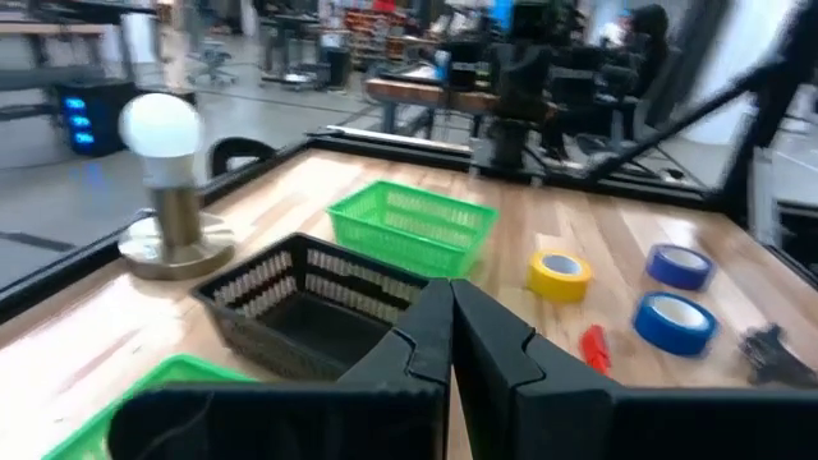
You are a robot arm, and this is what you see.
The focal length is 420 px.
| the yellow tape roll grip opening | 2.2 inches |
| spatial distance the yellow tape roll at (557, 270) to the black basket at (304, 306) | 10.3 inches |
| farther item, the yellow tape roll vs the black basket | the yellow tape roll |
